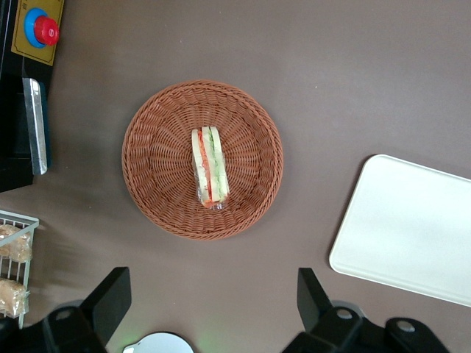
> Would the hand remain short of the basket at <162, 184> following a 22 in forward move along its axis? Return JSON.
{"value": false}
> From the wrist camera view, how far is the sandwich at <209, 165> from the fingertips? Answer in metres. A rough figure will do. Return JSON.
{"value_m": 0.33}
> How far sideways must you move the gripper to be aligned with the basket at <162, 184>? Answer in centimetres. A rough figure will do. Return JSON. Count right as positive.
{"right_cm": -14}
